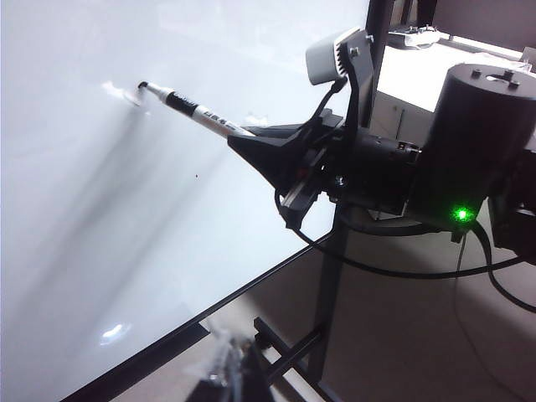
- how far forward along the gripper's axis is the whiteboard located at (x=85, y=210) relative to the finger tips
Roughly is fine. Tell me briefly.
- That'd be 25cm.
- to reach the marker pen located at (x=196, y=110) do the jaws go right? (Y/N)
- N
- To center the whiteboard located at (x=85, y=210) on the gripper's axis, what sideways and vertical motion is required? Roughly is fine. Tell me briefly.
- Go 18cm left and 11cm down.
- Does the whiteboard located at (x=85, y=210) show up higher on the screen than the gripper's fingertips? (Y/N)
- Y.
